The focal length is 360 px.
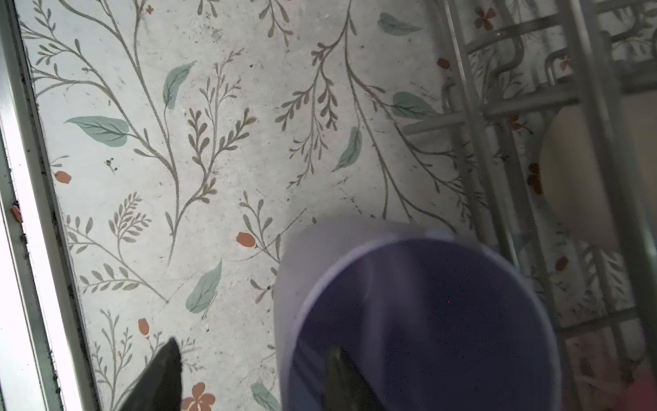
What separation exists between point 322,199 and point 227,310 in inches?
3.07

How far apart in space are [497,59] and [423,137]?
0.203ft

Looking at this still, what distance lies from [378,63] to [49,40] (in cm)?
18.5

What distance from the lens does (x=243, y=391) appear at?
0.208 meters

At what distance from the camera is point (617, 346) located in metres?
0.259

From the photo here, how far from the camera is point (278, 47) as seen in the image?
0.197 metres

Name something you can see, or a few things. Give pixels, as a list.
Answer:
- lilac cup [416, 346]

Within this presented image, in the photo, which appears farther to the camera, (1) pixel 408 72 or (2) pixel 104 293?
(1) pixel 408 72

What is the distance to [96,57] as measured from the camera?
173 millimetres

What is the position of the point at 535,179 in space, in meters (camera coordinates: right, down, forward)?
(0.116, -0.016, 0.239)

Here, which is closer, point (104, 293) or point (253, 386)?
point (104, 293)

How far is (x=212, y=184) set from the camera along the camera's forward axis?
0.194 m

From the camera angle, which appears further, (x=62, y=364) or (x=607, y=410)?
(x=607, y=410)

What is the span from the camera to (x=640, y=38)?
0.250 metres

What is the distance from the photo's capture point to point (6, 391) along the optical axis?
17.7 centimetres

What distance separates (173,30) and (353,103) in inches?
4.28

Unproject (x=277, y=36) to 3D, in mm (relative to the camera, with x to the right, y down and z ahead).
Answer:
(-29, -90, 196)

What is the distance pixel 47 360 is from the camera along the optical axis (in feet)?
0.594
